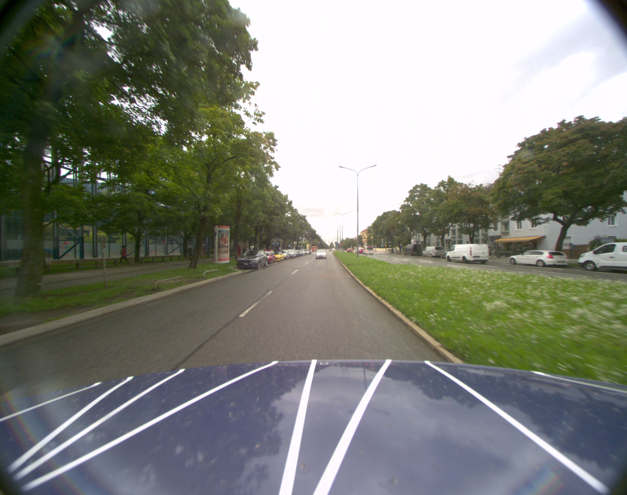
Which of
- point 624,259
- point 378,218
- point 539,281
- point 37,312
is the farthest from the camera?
point 378,218

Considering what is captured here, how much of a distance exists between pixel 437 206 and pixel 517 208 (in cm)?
1634

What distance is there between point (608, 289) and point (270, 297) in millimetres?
10461

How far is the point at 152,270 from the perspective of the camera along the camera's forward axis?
16.0 m

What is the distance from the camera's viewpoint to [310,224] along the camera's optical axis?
7139 cm

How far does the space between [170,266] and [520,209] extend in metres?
34.3

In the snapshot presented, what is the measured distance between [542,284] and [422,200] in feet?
143

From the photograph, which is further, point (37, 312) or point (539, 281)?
point (539, 281)

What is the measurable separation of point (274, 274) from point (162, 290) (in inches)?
277

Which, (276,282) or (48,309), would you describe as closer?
(48,309)

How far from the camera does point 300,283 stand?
35.4 feet

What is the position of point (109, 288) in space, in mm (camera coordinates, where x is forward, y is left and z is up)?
(9167, 8538, -1599)

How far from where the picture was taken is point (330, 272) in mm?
14922

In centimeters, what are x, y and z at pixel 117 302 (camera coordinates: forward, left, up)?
(712, 639, -168)

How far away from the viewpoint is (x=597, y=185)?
52.7 feet

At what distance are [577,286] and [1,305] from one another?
54.4ft

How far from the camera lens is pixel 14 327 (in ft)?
15.8

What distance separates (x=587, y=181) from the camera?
16984 millimetres

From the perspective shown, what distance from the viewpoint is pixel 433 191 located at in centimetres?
3920

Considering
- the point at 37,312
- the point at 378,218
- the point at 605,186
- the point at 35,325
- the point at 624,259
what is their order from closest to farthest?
the point at 35,325, the point at 37,312, the point at 624,259, the point at 605,186, the point at 378,218

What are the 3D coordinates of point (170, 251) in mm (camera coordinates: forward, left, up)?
(38935, 25574, -231)

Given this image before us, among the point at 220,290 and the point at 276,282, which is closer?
the point at 220,290

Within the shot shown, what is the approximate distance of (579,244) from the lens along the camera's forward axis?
27862 millimetres
